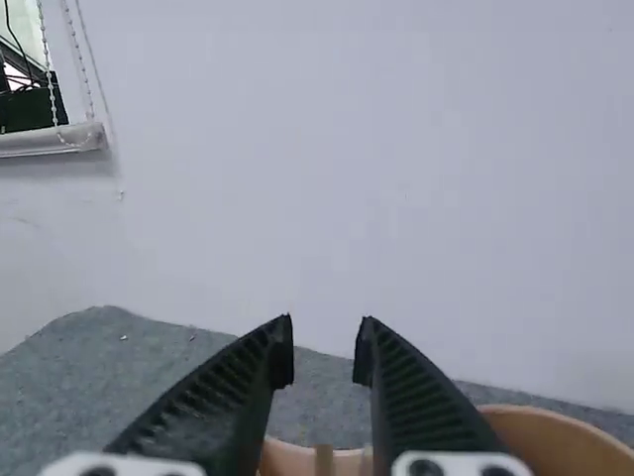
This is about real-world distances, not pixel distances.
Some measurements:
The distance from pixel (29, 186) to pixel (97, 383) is 292 millimeters.
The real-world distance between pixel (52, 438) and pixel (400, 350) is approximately 443 millimeters.
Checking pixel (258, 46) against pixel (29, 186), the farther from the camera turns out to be pixel (29, 186).
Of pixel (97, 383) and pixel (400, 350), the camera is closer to pixel (400, 350).
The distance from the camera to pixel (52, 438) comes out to 421 millimeters.
